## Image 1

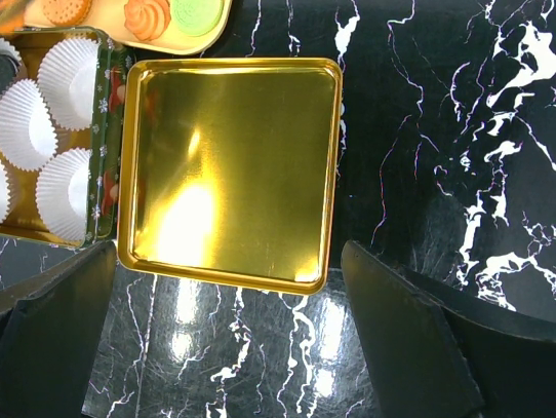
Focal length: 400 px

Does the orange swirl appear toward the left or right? left
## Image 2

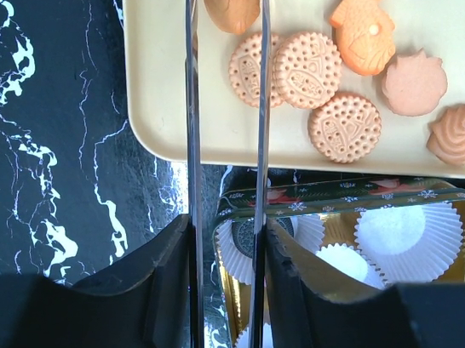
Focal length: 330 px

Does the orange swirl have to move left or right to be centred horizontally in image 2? left
